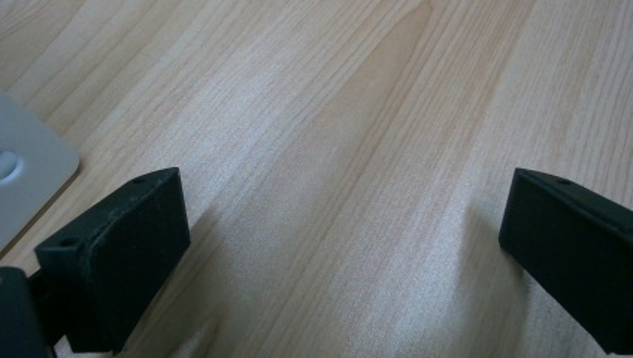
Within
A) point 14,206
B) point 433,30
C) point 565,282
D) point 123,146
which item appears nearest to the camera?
point 565,282

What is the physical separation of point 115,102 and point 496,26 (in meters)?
0.154

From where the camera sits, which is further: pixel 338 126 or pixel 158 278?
pixel 338 126

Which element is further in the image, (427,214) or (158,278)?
(427,214)

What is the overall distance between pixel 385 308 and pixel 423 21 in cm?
11.4

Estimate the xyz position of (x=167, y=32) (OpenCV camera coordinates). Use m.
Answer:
(-0.061, -0.061, 0.132)

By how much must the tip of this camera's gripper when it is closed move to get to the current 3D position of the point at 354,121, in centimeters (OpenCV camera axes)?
(0.3, -2.2, 0.3)

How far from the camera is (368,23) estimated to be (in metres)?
0.134

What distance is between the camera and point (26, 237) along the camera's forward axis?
0.097 m

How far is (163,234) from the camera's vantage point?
0.242 ft

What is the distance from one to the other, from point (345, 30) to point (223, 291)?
0.108m

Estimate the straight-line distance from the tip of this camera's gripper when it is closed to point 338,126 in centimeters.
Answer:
2.1

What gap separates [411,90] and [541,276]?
7.4cm

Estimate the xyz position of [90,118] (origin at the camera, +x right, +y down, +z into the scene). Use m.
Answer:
(-0.081, -0.022, 0.115)

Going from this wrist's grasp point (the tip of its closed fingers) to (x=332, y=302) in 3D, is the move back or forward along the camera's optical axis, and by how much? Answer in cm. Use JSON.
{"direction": "back", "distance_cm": 2.1}

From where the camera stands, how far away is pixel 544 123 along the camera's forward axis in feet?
0.377

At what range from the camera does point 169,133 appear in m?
0.112

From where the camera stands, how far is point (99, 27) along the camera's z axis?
0.439 ft

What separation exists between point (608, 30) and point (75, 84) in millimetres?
213

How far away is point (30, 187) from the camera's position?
3.59 inches

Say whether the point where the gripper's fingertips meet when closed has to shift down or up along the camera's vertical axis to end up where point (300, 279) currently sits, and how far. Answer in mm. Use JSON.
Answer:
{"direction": "down", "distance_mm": 27}

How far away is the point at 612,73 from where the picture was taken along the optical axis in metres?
0.124

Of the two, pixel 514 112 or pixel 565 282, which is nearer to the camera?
pixel 565 282

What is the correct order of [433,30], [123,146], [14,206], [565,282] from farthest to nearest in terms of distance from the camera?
[433,30] → [123,146] → [14,206] → [565,282]

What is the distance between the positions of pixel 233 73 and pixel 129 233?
0.079 meters

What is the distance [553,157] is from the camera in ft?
0.358

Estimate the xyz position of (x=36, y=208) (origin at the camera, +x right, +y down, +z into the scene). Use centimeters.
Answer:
(-8.4, 0.9, 9.7)
